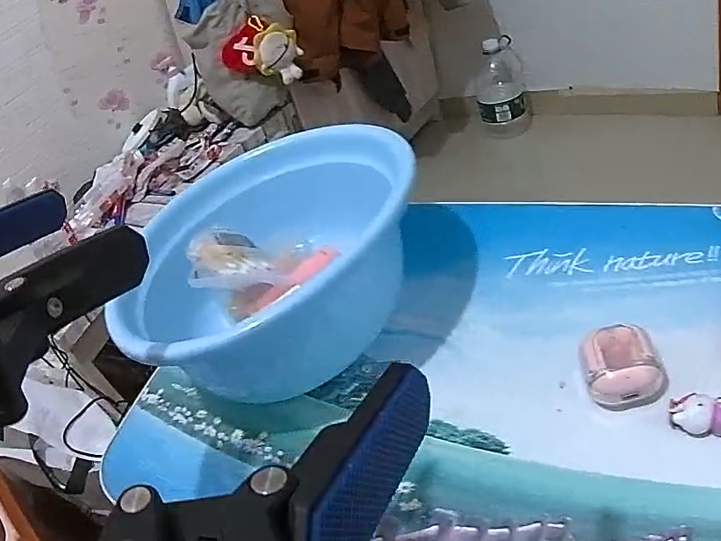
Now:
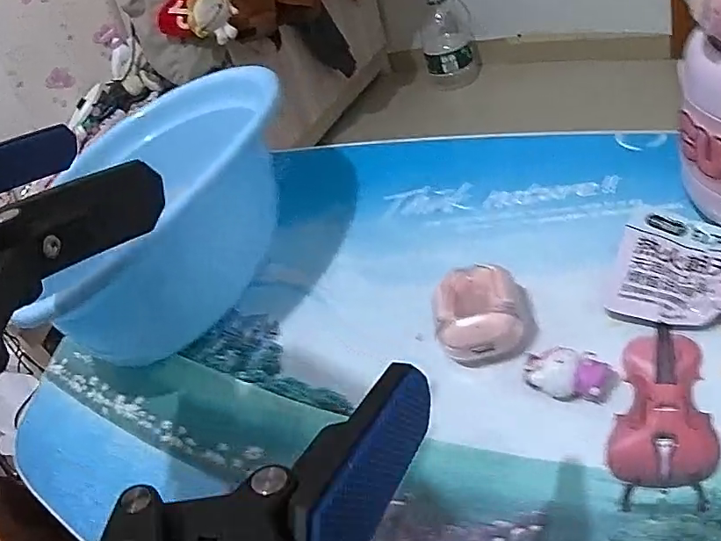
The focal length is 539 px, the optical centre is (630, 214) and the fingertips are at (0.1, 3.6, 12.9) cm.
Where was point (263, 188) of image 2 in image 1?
[395, 245]
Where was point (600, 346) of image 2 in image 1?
out of view
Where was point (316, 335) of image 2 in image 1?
[456, 382]
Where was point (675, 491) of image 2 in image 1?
out of view
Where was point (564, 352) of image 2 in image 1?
[699, 397]
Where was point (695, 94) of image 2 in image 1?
out of view
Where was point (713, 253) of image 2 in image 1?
out of view
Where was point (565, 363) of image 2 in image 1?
[705, 406]
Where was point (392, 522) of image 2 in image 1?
out of view
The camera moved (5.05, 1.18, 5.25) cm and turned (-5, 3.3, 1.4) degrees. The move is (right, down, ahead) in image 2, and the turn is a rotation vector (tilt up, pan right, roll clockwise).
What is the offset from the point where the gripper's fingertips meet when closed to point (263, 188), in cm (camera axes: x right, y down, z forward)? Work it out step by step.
Same point in image 1: (395, 245)
Lens distortion: too large to triangulate
Depth by eye: about 26.9 cm
Right of the camera: about -22.0 cm
Down from the camera: about -1.5 cm
From the fingertips = (right, down, depth) - fingertips = (-22.0, -1.5, 26.9) - (0.1, 3.6, 12.9) = (-22.1, -5.1, 14.0) cm
Would closing now pinch that exact spot? no
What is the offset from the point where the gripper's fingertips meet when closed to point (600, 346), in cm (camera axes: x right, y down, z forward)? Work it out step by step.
Same point in image 1: out of view, so can't triangulate
Depth by eye: about 24.0 cm
Right of the camera = (x - centre x) * depth / focal length = (600 - 630) * 24.0 / 539 = -1.3 cm
Down from the camera = (y - centre y) * depth / focal length = (346 - 214) * 24.0 / 539 = 5.9 cm
From the fingertips = (right, down, depth) - fingertips = (-1.3, 5.9, 24.0) - (0.1, 3.6, 12.9) = (-1.4, 2.3, 11.1) cm
Would closing now pinch that exact spot? no
